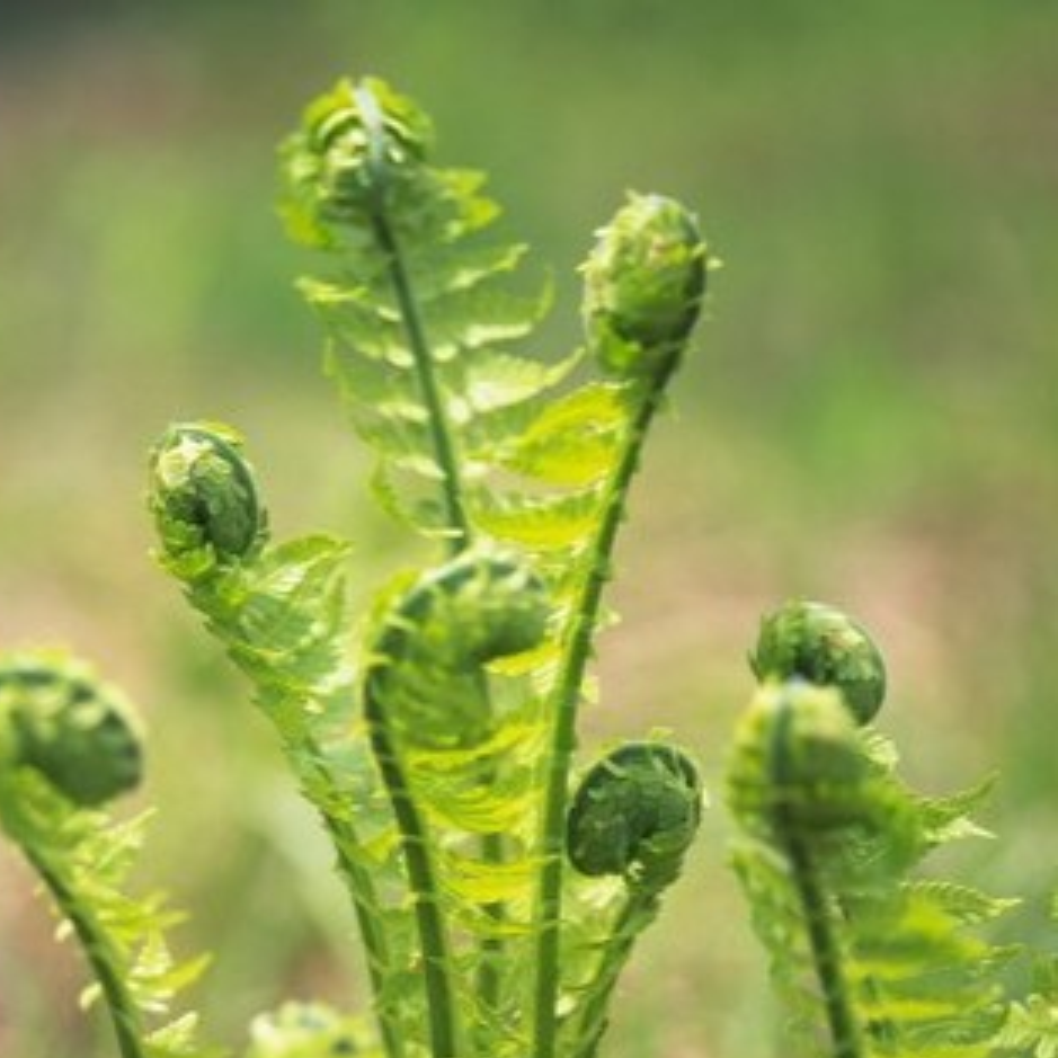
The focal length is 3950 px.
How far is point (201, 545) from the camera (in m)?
0.857
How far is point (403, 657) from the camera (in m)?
0.803
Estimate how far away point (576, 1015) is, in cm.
88.8
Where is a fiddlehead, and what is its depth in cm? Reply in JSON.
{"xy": [414, 728], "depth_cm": 81.5}
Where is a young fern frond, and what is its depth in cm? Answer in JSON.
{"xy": [86, 877], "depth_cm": 81.2}
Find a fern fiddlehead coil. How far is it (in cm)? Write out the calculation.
Pixel: (643, 289)
Opposite edges: (630, 376), (660, 197)
Span in the image = √((660 − 630)² + (376 − 197)²) = 181 px
Physical span ≈ 3.9 cm
Distance from the camera = focal length × physical span ÷ span in the image = 3950 × 3.9 ÷ 181 = 85.1 cm
